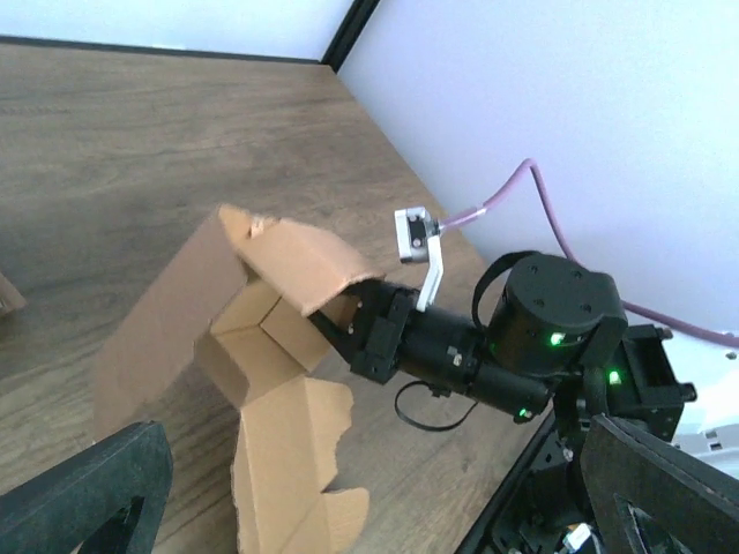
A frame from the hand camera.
[request] Using depth, how far is the spot at pixel (x=142, y=136) from the spot at pixel (x=460, y=321) (millimeters)?
[reply] About 426 mm
[request] Using depth, how far is the spot at pixel (x=297, y=217) from the spot at pixel (x=169, y=81) (millimeters)?
[reply] About 250 mm
[request] the spot at pixel (x=424, y=20) or the spot at pixel (x=169, y=81) nearer to camera
[reply] The spot at pixel (x=169, y=81)
[request] Depth to the spot at pixel (x=297, y=217), please. (in millimeters)
[reply] About 582 mm
[request] The spot at pixel (x=146, y=448) is it farther from camera than the spot at pixel (x=126, y=165)?
[reply] No
